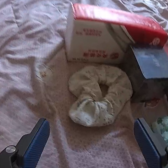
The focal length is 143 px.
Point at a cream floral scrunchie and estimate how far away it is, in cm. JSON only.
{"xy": [99, 93], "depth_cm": 19.5}
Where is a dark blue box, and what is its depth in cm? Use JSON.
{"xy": [152, 73], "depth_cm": 19.0}
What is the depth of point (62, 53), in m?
0.24
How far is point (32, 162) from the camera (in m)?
0.07
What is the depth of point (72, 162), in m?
0.15
